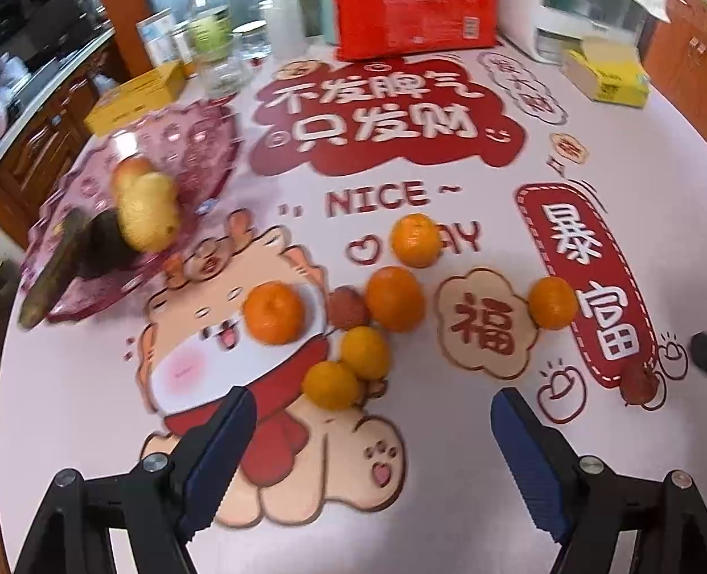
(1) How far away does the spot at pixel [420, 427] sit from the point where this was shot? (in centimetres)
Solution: 21.6 cm
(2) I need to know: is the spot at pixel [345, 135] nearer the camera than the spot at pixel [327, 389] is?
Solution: no
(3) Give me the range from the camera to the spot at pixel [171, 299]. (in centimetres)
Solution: 28.4 cm
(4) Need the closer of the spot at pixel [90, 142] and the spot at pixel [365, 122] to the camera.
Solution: the spot at pixel [365, 122]
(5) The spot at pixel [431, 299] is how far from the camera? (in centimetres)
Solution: 26.1 cm
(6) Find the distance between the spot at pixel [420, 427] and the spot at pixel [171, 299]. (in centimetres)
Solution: 23.3 cm
